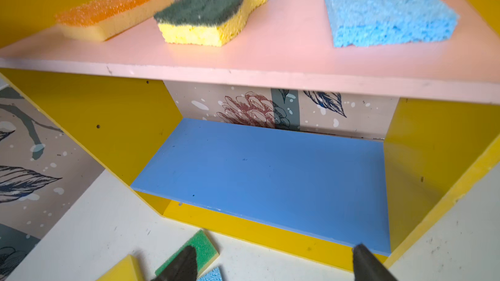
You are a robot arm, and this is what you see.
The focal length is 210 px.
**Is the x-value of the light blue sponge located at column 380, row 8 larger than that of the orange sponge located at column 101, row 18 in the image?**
Yes

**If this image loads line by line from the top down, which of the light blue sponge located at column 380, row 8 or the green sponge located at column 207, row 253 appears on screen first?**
The light blue sponge

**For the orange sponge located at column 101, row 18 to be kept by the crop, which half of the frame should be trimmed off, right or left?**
Right

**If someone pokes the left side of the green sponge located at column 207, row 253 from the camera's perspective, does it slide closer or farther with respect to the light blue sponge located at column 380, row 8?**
Closer

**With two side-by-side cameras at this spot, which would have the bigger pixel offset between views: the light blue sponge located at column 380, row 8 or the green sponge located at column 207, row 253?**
The light blue sponge

